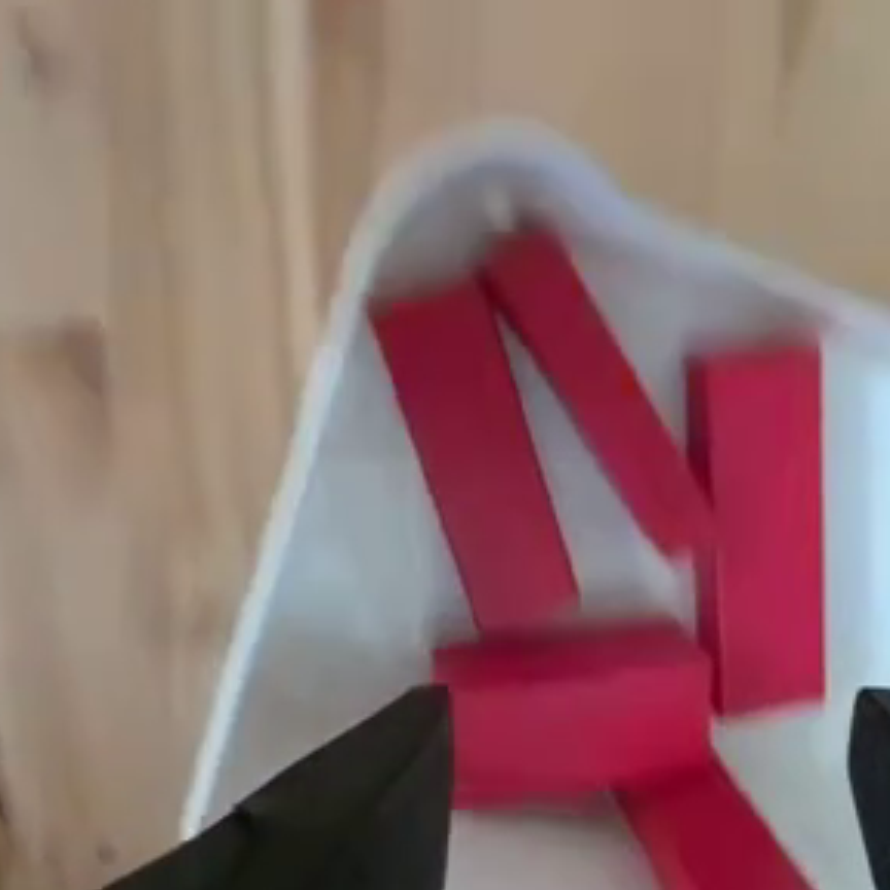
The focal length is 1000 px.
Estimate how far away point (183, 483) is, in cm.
22.2
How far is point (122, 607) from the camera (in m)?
0.226
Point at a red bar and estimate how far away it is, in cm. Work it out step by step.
Pixel: (437, 335)
Edge pixels: (424, 294), (534, 622)
Size in the image = √((534 - 424)² + (622 - 294)²) = 346 px
Real size ≈ 7.7 cm
Depth = focal length · real size / size in the image = 1000 · 7.7 / 346 = 22.3 cm
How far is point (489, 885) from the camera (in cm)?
19.9
